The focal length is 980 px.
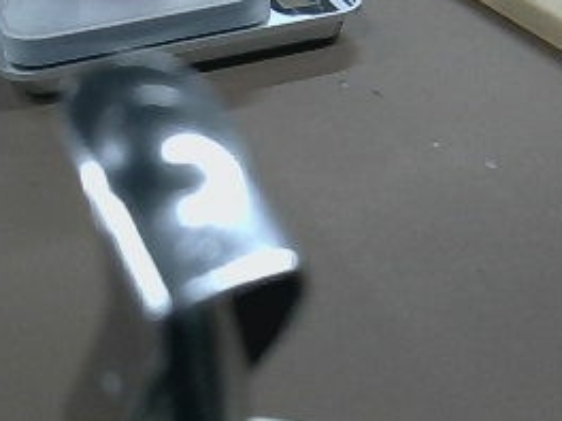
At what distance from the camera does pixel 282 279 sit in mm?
156

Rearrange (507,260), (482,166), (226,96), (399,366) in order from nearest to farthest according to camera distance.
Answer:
(399,366)
(507,260)
(482,166)
(226,96)

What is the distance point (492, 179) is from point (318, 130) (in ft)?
0.288

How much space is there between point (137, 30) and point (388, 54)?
0.137 m

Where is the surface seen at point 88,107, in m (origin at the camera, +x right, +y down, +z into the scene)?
(-0.031, -0.016, 0.156)

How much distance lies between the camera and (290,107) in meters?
0.504

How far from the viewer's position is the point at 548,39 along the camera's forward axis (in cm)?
55.0

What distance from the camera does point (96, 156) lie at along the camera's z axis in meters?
0.149

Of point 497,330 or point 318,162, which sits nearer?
point 497,330

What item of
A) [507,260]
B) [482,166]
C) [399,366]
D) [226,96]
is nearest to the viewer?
[399,366]

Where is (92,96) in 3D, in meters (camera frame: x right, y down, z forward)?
(-0.030, -0.018, 0.157)

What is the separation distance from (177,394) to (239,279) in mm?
21

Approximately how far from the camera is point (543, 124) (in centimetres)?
48.1

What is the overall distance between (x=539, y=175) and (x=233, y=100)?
157mm

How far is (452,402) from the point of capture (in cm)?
32.9

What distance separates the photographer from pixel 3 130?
1.612ft

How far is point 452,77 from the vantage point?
0.524 m

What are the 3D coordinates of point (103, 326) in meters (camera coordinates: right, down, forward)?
(-0.066, 0.043, 0.359)

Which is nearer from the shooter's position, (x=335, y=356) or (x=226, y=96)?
(x=335, y=356)

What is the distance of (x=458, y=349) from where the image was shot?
35.0cm

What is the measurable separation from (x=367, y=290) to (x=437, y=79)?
0.179 meters

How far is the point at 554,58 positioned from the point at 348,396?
0.909 feet

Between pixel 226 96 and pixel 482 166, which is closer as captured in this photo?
pixel 482 166
